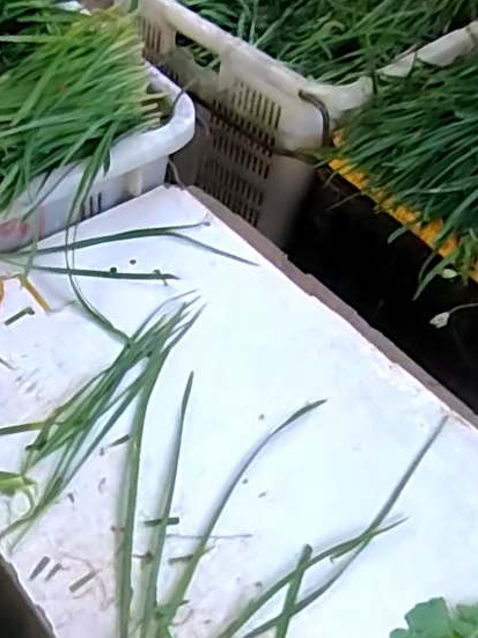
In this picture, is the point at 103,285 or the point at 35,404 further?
the point at 103,285

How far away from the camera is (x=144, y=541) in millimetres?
495

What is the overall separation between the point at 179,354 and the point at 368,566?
234 mm

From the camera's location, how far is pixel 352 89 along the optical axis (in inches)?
31.63

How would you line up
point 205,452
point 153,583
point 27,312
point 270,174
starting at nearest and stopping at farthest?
point 153,583, point 205,452, point 27,312, point 270,174

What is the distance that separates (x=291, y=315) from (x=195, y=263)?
0.367 feet

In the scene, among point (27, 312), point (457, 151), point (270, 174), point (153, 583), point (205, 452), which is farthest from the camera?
point (270, 174)

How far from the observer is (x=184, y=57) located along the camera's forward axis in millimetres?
928

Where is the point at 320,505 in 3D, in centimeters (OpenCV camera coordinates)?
(6.3, 14.7, 53.5)

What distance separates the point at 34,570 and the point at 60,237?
1.110 feet

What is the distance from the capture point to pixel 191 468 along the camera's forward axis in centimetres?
53.5

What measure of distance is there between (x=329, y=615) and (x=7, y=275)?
1.341ft

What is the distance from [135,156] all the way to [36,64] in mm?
139

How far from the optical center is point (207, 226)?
715 mm

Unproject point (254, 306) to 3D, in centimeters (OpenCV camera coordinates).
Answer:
(1.4, -1.2, 65.1)

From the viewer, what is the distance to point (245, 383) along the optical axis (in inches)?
23.40

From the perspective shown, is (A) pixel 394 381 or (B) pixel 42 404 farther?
(A) pixel 394 381

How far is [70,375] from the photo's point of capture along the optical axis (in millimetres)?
572

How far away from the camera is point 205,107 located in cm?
94.2

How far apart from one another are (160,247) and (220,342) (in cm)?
13.3

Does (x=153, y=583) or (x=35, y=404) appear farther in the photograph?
(x=35, y=404)

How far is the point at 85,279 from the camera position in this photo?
64.2 cm

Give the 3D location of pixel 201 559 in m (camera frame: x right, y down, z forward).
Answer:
(-0.028, 0.177, 0.494)
